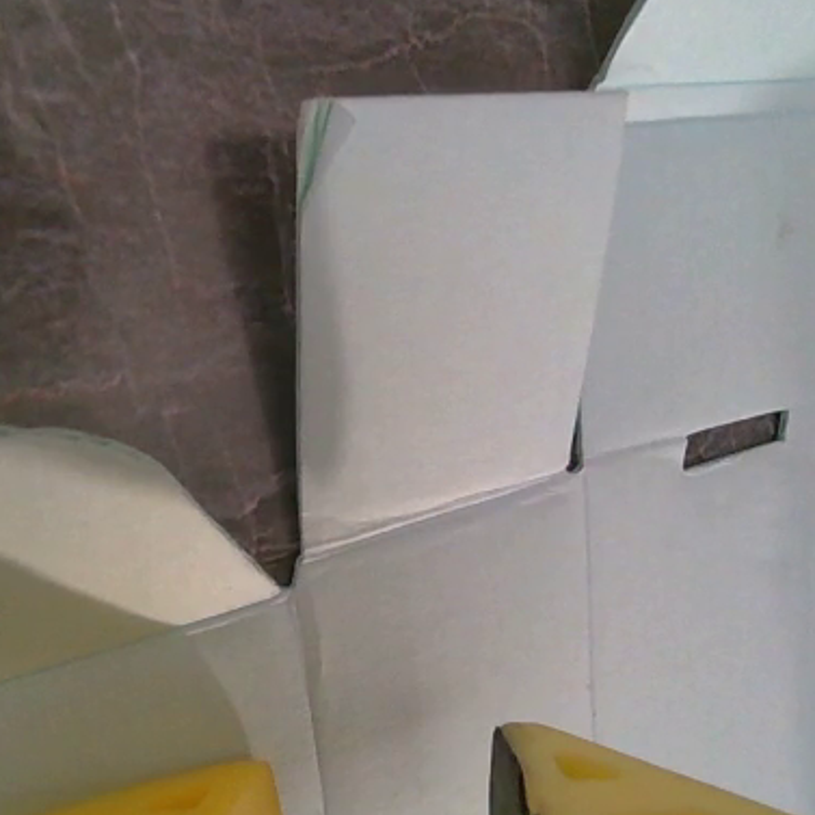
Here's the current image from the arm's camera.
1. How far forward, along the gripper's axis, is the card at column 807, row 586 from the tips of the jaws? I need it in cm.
about 4.0 centimeters
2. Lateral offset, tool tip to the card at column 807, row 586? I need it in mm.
right: 66 millimeters
